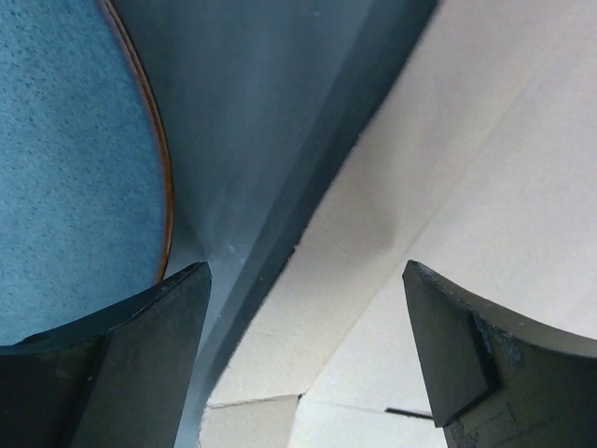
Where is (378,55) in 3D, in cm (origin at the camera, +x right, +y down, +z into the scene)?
(2.6, -5.8, 12.4)

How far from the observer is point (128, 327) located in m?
0.084

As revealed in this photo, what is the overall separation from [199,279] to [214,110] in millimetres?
62

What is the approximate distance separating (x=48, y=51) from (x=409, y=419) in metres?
0.268

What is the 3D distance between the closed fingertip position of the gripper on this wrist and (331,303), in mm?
37

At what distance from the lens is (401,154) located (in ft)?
0.472

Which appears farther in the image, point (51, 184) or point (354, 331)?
point (354, 331)

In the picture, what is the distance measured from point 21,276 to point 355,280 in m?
0.135

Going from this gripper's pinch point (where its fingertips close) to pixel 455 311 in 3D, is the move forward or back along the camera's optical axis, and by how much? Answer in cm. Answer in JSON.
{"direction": "back", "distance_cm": 5.1}

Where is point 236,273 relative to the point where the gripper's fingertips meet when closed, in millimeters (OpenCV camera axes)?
(-30, 2, 11)

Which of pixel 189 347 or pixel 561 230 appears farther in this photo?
pixel 561 230

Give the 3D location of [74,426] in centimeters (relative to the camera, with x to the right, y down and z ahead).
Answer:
(-4.3, 3.8, 6.7)

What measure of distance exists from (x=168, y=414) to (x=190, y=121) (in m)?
0.094

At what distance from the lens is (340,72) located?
0.409 feet

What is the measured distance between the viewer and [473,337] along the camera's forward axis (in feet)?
0.288

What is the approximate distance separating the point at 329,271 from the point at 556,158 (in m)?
0.110

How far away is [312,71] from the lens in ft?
0.404

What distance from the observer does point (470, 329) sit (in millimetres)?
89

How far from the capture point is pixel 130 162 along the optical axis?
10.8cm

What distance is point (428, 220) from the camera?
16.2 centimetres

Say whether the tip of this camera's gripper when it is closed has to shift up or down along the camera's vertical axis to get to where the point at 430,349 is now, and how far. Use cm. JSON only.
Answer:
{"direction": "down", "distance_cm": 2.2}

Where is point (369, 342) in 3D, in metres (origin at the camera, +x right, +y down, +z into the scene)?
(0.036, 0.064, 0.197)

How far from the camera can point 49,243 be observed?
0.127 m

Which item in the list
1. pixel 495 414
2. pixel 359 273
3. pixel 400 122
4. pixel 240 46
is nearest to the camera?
pixel 495 414

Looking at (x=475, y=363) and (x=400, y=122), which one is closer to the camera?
(x=475, y=363)

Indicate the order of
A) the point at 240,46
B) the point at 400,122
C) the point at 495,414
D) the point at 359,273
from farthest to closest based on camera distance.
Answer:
1. the point at 359,273
2. the point at 400,122
3. the point at 240,46
4. the point at 495,414

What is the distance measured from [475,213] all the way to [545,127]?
44mm
